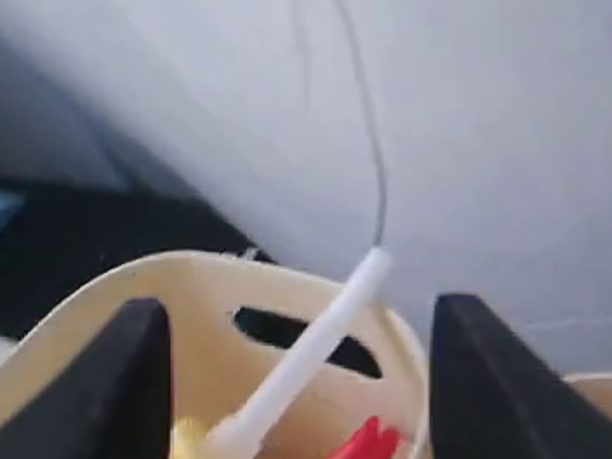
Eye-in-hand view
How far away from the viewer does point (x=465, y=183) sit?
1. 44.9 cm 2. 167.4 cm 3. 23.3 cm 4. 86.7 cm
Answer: 1
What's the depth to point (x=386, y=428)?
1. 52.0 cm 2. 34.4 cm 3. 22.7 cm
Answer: 2
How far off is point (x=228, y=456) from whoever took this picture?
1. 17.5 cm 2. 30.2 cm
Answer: 2
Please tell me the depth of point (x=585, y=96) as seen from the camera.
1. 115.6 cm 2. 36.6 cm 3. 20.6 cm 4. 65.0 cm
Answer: 2
